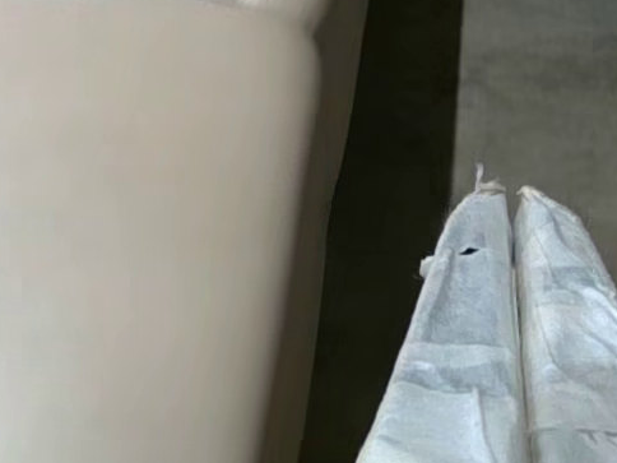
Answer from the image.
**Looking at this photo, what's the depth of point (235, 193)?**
about 401 millimeters

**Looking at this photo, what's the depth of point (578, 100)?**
about 1011 millimeters

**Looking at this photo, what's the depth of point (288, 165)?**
about 421 millimeters

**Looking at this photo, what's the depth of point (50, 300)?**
about 362 millimeters

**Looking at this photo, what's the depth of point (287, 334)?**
about 380 millimeters

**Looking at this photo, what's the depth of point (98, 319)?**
about 356 millimeters

